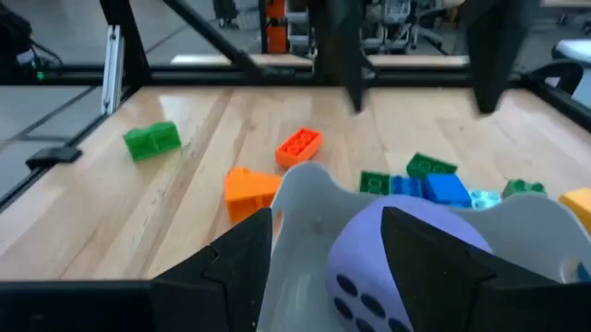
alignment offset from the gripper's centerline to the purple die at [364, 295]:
Right by 2.7 centimeters, then down by 7.1 centimeters.
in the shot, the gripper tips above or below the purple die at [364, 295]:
Above.
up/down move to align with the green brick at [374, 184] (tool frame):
Down by 7.0 centimeters.
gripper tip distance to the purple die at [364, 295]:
8.4 centimeters.
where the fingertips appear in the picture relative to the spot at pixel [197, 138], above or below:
Below.
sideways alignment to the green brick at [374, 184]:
Right by 6.9 centimeters.
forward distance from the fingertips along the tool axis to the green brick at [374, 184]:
18.8 centimeters.
